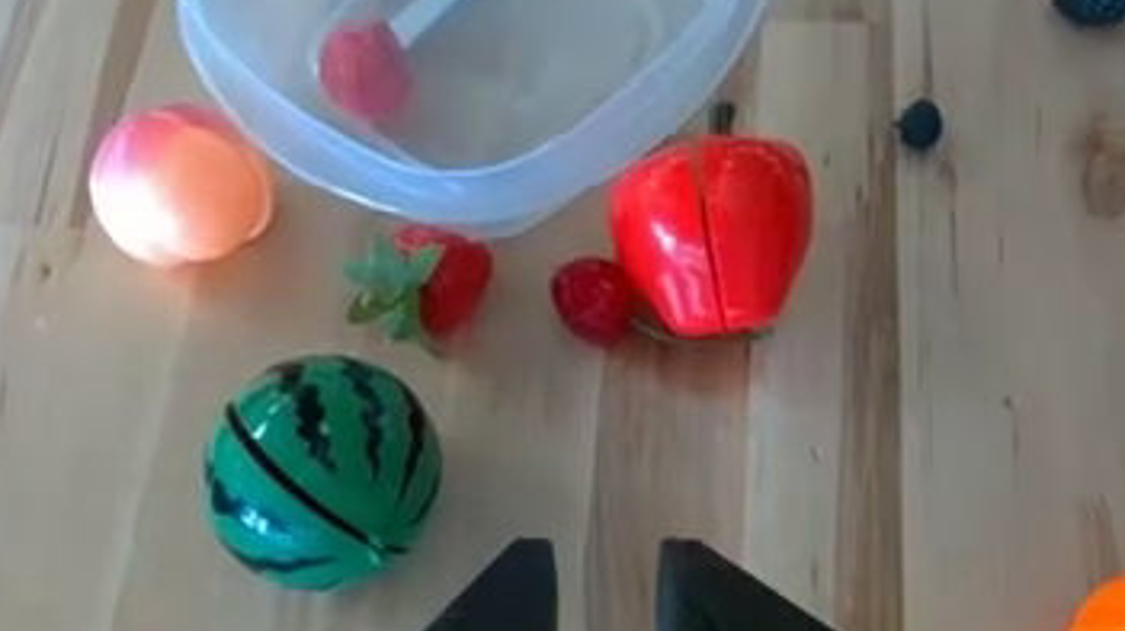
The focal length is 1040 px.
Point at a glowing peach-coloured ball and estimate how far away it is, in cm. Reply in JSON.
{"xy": [177, 174], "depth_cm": 30.8}
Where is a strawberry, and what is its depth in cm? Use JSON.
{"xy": [427, 270], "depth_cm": 30.3}
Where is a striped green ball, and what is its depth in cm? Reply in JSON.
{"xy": [325, 456], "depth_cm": 25.0}
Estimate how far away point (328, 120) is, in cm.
35.4
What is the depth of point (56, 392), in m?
0.327
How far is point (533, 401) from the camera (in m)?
0.313
